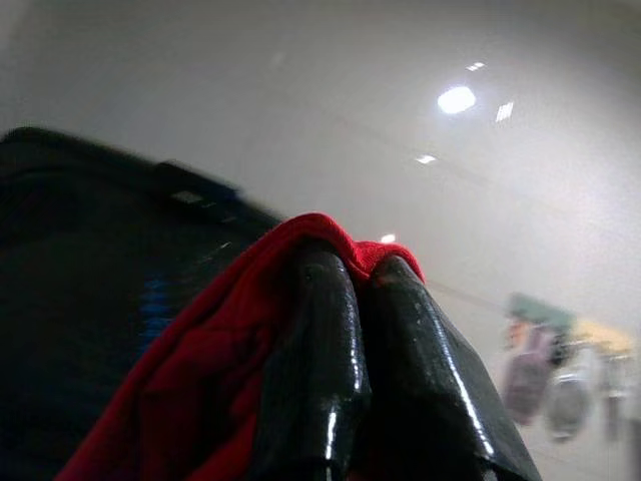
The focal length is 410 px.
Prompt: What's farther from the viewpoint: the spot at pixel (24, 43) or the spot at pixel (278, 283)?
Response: spot at pixel (24, 43)

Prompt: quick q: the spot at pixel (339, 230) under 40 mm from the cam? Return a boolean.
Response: False

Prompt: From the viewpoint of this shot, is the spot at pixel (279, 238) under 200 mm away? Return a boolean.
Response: True

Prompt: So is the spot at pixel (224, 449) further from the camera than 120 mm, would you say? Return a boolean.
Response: False

